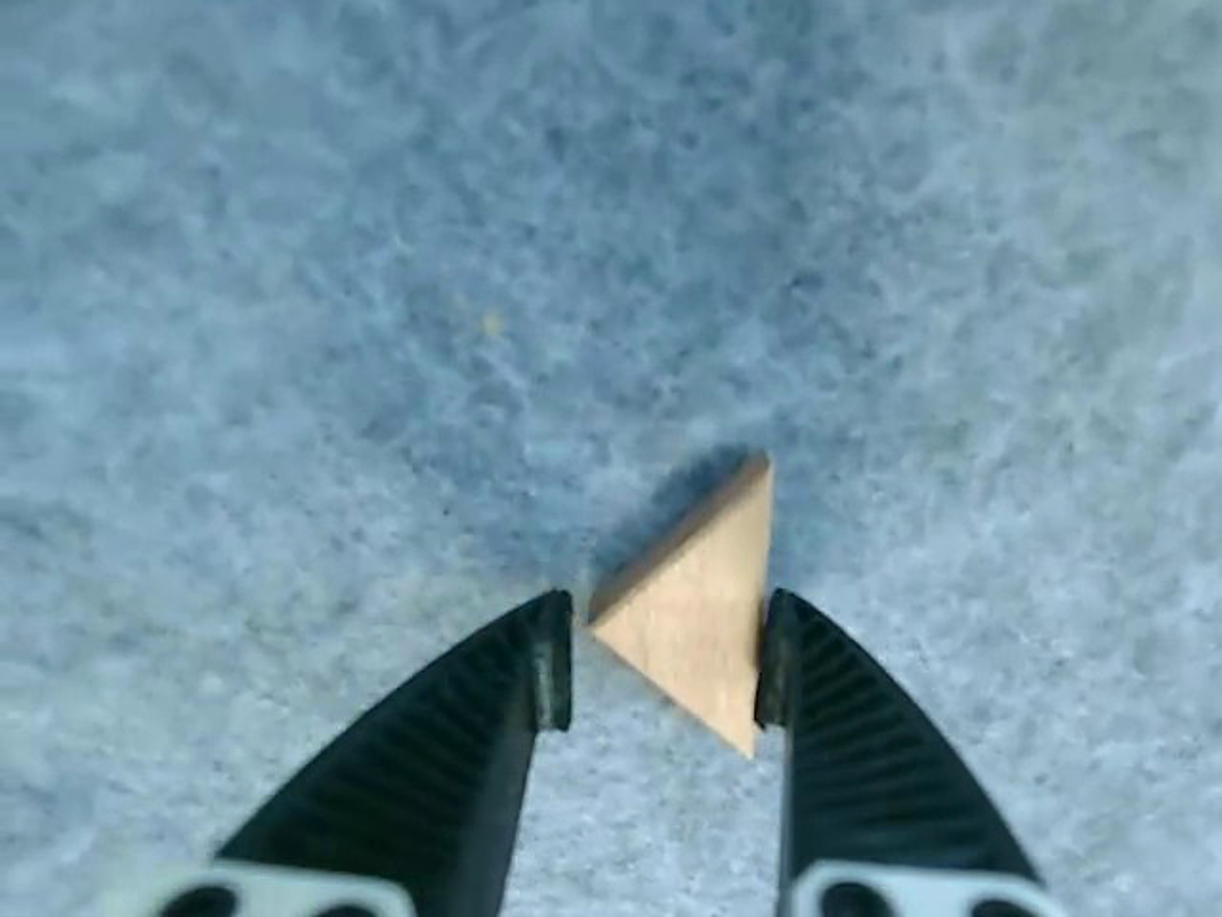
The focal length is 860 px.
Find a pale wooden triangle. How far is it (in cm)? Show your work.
Location: (697, 593)
Opposite edges: (593, 594), (762, 606)
Span in pixels = √((762 - 593)² + (606 - 594)²) = 169 px
Actual span ≈ 2.4 cm
Depth = focal length × actual span / span in pixels = 860 × 2.4 / 169 = 12.2 cm
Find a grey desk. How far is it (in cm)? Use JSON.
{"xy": [287, 287], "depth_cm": 10.7}
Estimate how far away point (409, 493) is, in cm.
11.9
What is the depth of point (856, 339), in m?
0.112
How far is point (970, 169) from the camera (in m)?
0.104
